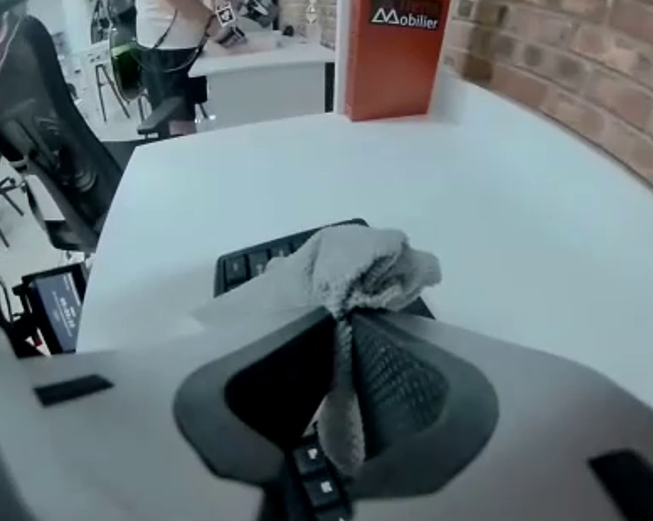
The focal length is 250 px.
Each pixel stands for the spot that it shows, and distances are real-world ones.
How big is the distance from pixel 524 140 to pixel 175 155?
0.549 metres

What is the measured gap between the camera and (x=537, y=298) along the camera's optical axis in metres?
0.202

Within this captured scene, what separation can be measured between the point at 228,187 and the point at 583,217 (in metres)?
0.482

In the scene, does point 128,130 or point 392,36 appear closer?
point 392,36

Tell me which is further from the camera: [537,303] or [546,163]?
[546,163]

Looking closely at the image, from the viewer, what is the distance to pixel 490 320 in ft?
0.645

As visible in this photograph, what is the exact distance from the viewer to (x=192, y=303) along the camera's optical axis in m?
0.211

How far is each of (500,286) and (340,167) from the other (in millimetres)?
233

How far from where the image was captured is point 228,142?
1.170 feet

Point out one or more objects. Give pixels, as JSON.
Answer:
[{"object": "black keyboard", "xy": [266, 256]}]

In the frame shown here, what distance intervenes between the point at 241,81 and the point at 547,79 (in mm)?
919

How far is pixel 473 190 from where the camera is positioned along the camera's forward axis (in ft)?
0.949

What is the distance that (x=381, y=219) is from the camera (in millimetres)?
263

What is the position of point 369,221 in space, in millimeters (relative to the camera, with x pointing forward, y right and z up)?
(262, 45, 40)

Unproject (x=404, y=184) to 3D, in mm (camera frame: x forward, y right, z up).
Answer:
(298, 98, 93)

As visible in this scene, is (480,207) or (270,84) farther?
(270,84)

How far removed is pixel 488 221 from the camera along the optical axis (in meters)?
0.259

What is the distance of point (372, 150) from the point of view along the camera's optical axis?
1.122ft
